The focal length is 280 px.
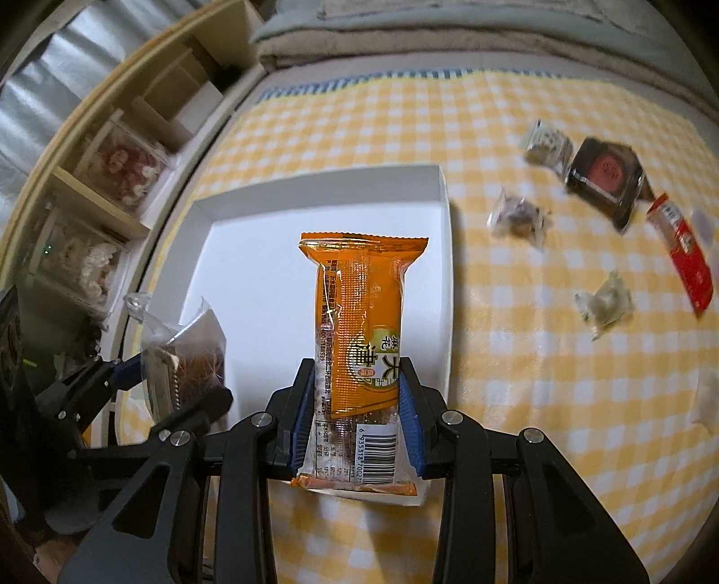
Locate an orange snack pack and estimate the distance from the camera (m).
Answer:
(360, 314), 0.114 m

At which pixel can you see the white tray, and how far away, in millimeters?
(197,216), 326 millimeters

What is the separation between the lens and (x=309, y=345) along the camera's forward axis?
0.242m

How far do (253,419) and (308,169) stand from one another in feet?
1.088

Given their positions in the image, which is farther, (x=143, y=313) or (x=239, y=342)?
(x=143, y=313)

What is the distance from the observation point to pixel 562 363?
0.165m

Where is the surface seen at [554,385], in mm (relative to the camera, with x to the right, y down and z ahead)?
(153, 69, 162)

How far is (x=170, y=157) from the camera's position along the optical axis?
1.537 feet

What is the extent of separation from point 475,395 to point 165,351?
8.17 inches

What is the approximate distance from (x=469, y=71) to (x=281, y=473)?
53.0 centimetres

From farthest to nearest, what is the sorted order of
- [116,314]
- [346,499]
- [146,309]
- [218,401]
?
[116,314] > [146,309] > [346,499] > [218,401]

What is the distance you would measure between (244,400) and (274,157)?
0.333 metres

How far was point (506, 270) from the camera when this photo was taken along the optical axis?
0.693 feet

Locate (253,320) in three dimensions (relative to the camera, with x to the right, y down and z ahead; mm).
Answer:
(-101, 27, 270)

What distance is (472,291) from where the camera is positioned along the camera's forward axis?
0.217 meters

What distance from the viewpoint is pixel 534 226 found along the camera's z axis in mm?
200

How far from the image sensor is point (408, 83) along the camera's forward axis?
0.343 metres

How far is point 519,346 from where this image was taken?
0.185 metres

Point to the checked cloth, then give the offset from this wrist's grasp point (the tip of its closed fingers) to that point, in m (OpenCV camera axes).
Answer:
(494,404), offset (0.104, 0.046, 0.048)

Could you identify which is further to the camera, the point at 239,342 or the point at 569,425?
the point at 239,342
